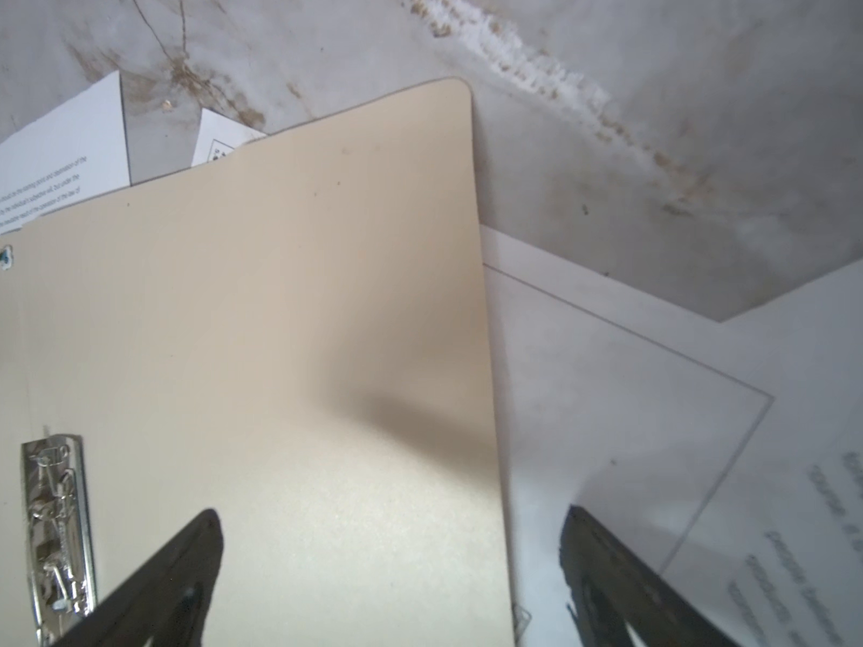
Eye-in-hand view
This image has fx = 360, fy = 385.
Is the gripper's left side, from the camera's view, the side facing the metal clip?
yes
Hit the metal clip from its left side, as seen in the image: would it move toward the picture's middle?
yes
